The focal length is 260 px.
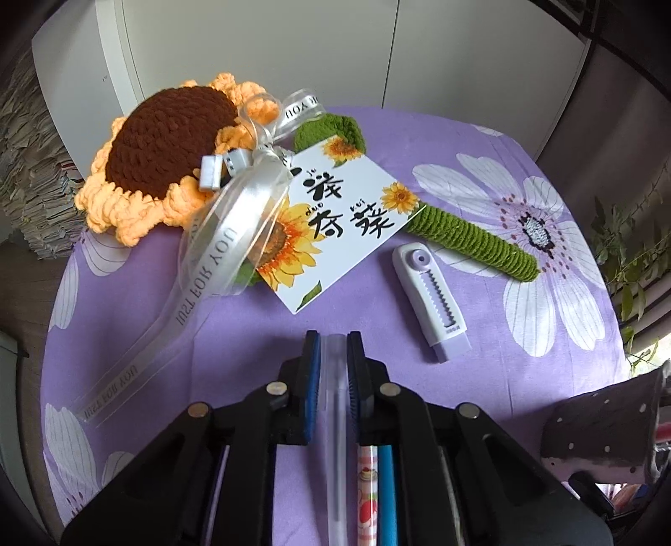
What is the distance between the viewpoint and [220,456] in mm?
60

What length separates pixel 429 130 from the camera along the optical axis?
271 millimetres

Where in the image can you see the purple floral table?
[251,336]

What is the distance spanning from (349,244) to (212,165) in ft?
0.33

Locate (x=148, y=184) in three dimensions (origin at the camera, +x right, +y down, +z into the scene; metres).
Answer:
(-0.138, -0.066, 0.144)

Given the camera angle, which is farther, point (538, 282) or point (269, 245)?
point (538, 282)

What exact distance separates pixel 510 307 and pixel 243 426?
0.18 metres

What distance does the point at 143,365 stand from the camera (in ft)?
0.40

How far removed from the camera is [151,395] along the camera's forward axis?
0.11m

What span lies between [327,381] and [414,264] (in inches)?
3.30

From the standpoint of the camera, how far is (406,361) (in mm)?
138

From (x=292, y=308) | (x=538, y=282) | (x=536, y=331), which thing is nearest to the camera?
(x=292, y=308)

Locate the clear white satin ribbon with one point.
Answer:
[217, 251]

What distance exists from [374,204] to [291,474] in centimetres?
16.4

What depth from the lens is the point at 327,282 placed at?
13.5 centimetres

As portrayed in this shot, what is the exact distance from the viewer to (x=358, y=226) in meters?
0.15

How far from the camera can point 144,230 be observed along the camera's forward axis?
0.449 feet

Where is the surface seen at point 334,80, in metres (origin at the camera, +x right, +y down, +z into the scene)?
(-0.005, -0.385, 0.407)

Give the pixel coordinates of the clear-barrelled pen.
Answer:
[336,420]

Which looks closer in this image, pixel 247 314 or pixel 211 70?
pixel 247 314
